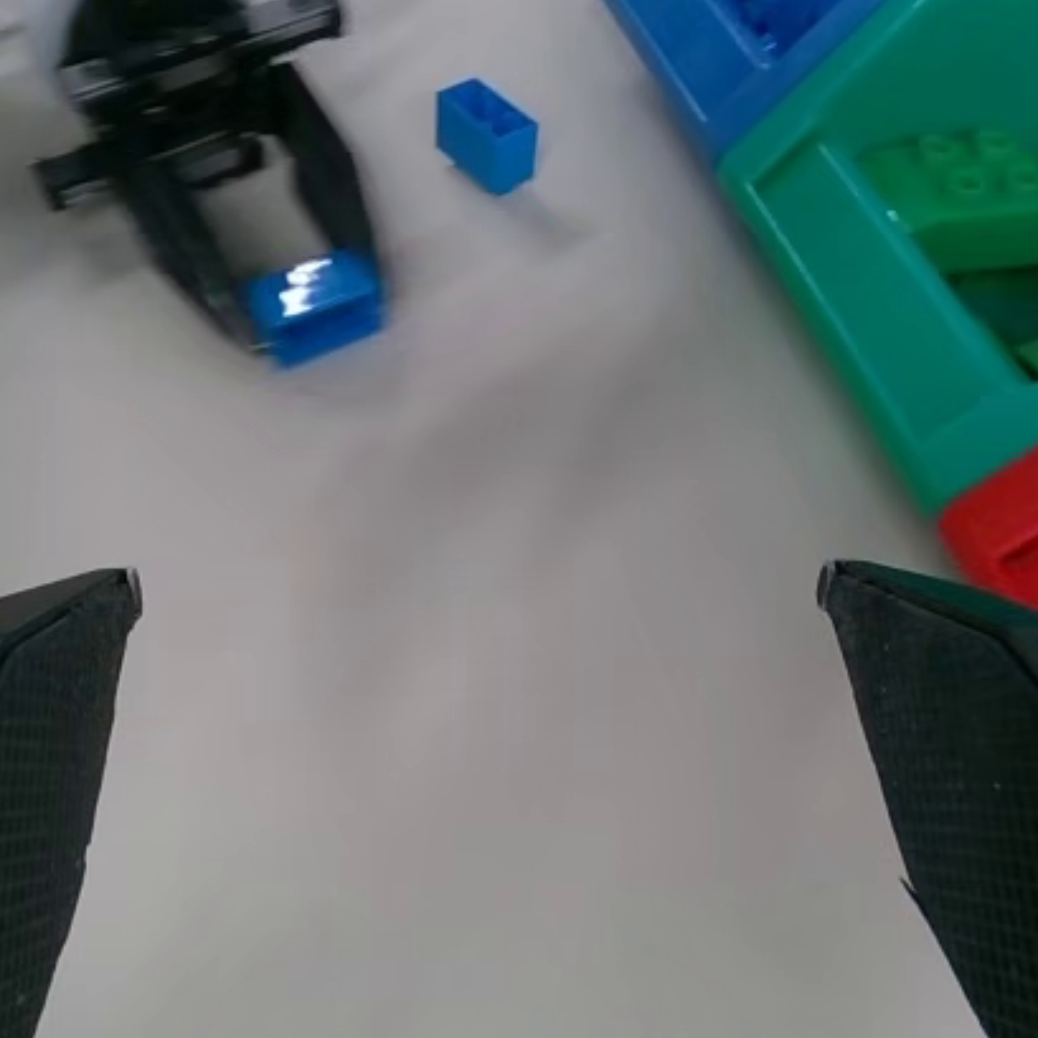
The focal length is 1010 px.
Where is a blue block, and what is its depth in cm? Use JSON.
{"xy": [483, 130], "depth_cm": 30.4}
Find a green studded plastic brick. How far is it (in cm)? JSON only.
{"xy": [973, 199], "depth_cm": 24.8}
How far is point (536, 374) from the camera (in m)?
0.277
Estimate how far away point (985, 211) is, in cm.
24.6
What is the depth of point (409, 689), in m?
0.220
